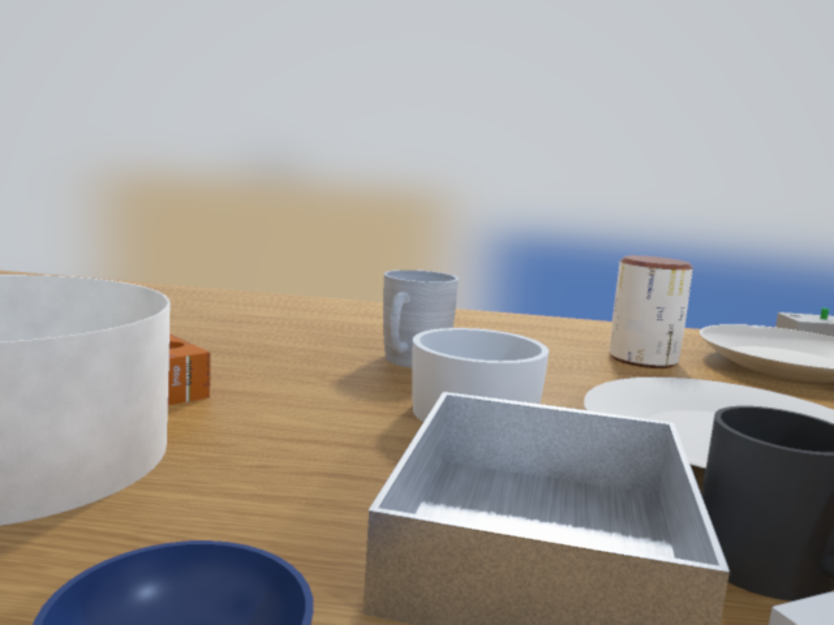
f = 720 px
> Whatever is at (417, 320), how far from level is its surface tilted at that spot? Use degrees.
87°
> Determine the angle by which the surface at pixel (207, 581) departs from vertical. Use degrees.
34°
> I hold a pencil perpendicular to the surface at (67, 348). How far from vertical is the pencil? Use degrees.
89°
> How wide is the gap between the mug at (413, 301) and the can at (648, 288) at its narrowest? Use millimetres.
182 mm
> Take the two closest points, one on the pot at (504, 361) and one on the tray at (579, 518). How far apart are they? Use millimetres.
54 mm
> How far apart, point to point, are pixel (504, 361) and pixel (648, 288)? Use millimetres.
282 mm
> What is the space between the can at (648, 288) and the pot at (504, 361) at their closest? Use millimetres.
200 mm
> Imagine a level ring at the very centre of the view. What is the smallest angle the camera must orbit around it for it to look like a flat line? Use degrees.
12°
